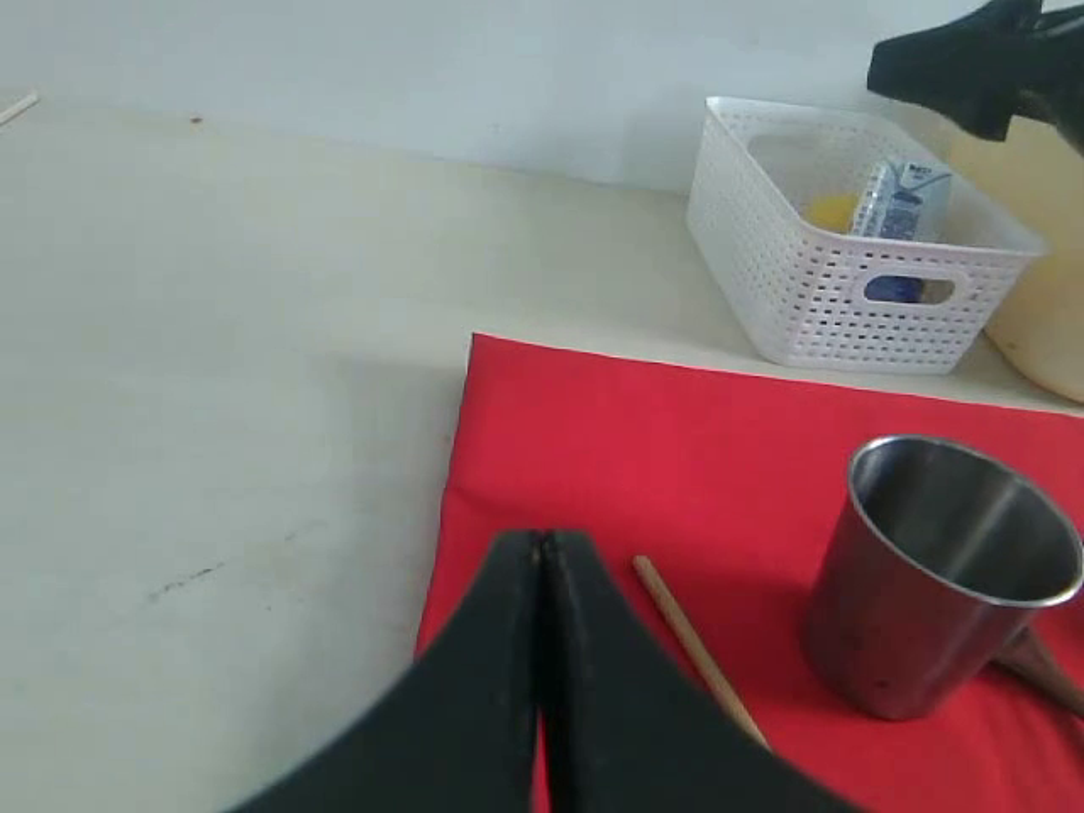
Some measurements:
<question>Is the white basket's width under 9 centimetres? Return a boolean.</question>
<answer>false</answer>
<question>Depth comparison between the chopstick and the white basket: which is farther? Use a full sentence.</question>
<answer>Of the chopstick and the white basket, the one with the larger depth is the white basket.</answer>
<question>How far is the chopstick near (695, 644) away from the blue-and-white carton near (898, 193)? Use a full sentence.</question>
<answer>The distance separating the chopstick and the blue-and-white carton is roughly 32.2 centimetres.</answer>
